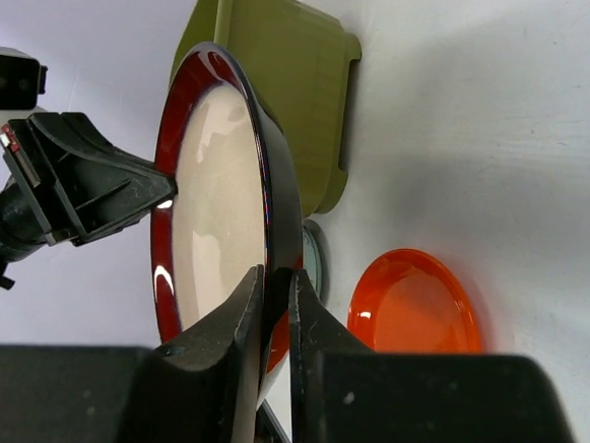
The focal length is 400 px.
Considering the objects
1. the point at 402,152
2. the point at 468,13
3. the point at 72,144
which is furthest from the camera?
the point at 402,152

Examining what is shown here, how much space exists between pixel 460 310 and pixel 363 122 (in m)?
0.240

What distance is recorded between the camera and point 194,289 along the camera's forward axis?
28.0 cm

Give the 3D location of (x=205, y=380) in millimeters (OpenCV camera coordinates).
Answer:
(-10, 17, 43)

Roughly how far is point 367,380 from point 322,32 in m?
0.448

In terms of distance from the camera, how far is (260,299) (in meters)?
0.114

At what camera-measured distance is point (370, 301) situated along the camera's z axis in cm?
36.7

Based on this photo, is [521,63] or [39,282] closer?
[521,63]

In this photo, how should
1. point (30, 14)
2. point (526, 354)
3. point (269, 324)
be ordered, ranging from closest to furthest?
point (269, 324) < point (526, 354) < point (30, 14)

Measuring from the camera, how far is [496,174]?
0.901 feet

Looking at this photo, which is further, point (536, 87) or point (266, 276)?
point (536, 87)

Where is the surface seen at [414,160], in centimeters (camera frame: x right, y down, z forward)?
(10.6, -5.4, 35.3)

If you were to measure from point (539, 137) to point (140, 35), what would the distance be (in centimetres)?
72.7

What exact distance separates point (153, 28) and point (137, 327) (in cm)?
60.1

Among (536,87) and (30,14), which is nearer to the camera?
(536,87)

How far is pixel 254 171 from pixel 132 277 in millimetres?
714

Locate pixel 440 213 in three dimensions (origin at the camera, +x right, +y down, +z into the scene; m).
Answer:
(0.116, -0.006, 0.317)

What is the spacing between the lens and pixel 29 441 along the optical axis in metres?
0.029

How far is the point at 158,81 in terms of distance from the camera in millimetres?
772

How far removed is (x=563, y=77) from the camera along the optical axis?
0.240 m

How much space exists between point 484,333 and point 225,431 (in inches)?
9.93

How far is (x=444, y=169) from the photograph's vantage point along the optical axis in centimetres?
32.0

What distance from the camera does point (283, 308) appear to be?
0.139 meters
